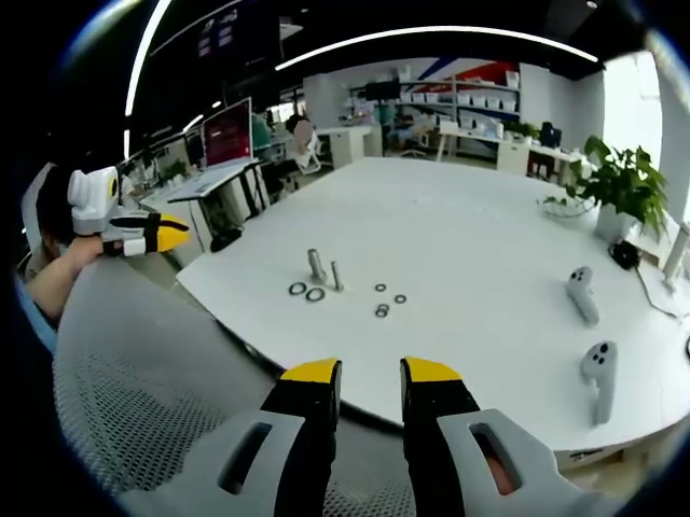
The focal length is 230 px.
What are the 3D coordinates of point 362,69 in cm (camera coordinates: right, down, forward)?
(7.6, -537.0, 480.4)

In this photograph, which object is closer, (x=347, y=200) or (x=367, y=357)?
(x=367, y=357)

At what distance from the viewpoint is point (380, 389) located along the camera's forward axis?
248 millimetres

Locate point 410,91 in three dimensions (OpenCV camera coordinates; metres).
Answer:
(1.300, -4.365, 4.643)

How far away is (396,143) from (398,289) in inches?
185.02

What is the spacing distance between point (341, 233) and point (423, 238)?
0.199m

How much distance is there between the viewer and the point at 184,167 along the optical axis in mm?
2446

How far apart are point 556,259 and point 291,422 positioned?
59.2cm

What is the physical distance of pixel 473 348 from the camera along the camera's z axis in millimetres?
273

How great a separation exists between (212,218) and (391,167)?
209.0 centimetres

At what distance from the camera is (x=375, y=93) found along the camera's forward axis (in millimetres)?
3519

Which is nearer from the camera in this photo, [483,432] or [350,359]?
[483,432]

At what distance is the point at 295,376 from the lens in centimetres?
8.5

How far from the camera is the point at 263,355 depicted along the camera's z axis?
0.986ft

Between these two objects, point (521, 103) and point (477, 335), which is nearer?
point (477, 335)

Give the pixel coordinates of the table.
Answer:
(485, 232)

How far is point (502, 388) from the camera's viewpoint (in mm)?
214

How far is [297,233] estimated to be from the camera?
1.938ft
